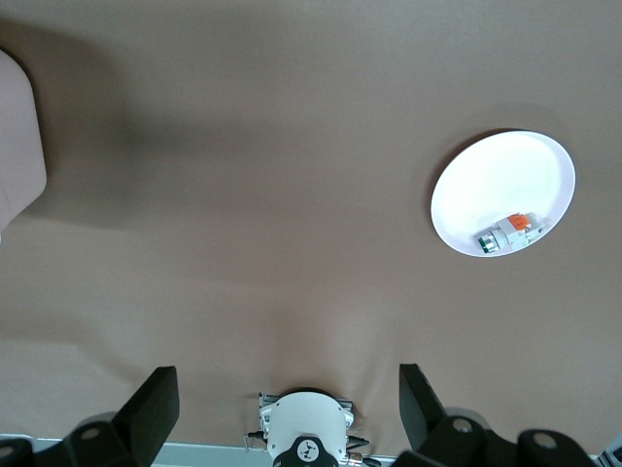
Input: What is the distance between the camera and the point at (392, 146)?
a) 48.2 centimetres
b) 80.2 centimetres
Output: a
Input: The point at (420, 421) — depth?
a) 18.9 centimetres
b) 30.2 centimetres
c) 11.8 centimetres
Output: c
Input: Is it the case that the point at (389, 35) lies farther from the camera than the point at (416, 357)?
a) Yes
b) No
Output: b
Input: distance the point at (392, 146) and the point at (454, 24)
a) 14.8 centimetres
b) 6.9 centimetres
c) 3.2 centimetres
Output: a
Input: What is the true 3D distance from the point at (416, 357) to the point at (389, 35)?
a) 6.0 centimetres
b) 25.8 centimetres
c) 12.4 centimetres
d) 53.6 centimetres
Output: d
Input: What is the direct line distance between the point at (17, 377) and the point at (420, 421)?
a) 62.2 centimetres
b) 90.5 centimetres
c) 42.7 centimetres
Output: b
Input: How far does the camera sit from the point at (454, 24)?
a) 25.9 centimetres
b) 40.9 centimetres
Output: b
